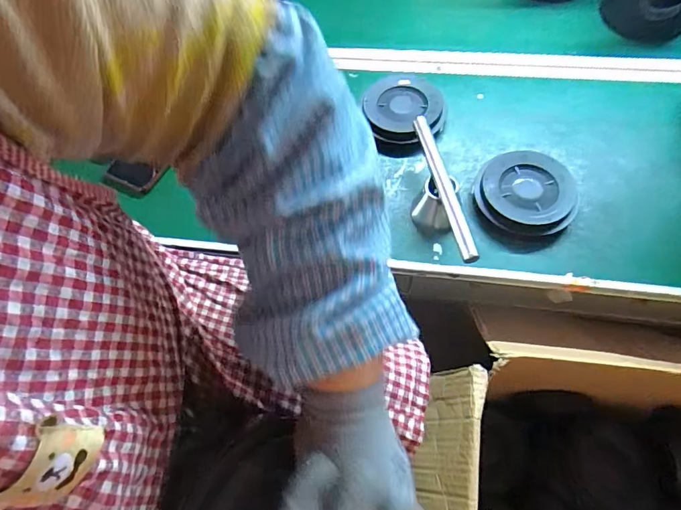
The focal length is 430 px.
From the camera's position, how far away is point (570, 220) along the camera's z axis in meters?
0.514

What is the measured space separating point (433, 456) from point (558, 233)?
0.301m

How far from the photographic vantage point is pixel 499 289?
0.630 meters

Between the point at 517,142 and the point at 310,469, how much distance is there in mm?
517

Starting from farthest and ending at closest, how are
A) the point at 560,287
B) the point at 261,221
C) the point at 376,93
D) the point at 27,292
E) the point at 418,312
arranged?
1. the point at 418,312
2. the point at 376,93
3. the point at 560,287
4. the point at 261,221
5. the point at 27,292

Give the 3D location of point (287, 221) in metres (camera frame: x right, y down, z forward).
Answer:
(-0.028, -0.018, 0.229)

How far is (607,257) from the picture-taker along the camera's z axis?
512mm

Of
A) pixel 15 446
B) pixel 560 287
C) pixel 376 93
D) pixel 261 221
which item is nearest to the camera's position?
pixel 15 446

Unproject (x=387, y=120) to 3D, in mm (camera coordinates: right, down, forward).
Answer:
(65, -183, 589)

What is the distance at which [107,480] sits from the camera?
202 mm

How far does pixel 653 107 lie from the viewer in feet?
1.990

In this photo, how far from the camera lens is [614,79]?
2.098 feet

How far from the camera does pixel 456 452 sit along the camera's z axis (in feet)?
1.519

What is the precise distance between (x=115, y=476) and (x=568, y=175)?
559 millimetres

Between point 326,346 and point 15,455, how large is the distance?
13.7 cm

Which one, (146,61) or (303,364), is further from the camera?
(303,364)

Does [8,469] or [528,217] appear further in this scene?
[528,217]

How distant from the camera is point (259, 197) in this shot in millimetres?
232

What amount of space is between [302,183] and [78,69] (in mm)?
108

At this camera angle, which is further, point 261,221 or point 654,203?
point 654,203

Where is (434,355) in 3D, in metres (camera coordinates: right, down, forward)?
(0.154, 0.163, 0.703)

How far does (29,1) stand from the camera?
15.7 centimetres

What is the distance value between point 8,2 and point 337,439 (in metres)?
0.246
